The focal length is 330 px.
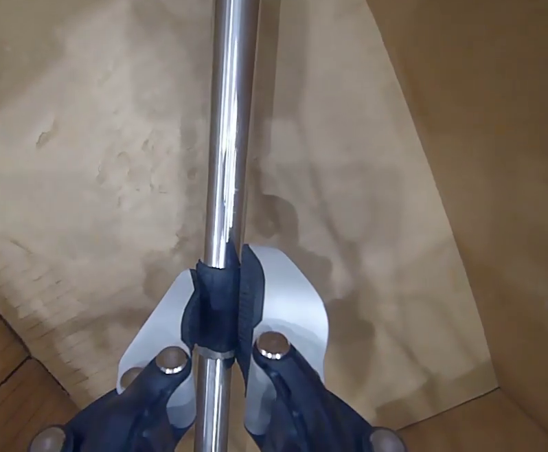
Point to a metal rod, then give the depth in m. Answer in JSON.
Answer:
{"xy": [233, 99], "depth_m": 0.107}

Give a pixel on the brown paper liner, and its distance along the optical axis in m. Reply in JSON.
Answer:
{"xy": [78, 132], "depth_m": 0.141}

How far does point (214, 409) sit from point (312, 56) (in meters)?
0.147

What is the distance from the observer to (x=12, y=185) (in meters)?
0.142

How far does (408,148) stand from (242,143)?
83 mm

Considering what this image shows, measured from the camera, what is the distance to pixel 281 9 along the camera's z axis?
0.139 m

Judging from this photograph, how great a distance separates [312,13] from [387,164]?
7.0 centimetres

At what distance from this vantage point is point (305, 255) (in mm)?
162

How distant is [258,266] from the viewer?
10.8cm

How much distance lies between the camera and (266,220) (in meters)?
0.157

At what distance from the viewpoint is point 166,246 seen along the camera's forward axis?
0.155 m

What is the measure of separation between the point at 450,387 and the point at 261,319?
0.492ft

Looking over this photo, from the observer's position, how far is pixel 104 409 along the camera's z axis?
0.220 ft

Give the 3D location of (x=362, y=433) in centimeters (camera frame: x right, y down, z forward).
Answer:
(1.9, 4.5, 7.0)

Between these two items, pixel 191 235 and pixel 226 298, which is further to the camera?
pixel 191 235

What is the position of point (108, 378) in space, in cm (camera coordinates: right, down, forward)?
(-9.2, 8.7, 16.9)

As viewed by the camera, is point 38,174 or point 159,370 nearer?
point 159,370

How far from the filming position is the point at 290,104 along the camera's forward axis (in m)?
0.146

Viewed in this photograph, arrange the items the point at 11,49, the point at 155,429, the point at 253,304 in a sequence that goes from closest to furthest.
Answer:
the point at 155,429, the point at 253,304, the point at 11,49
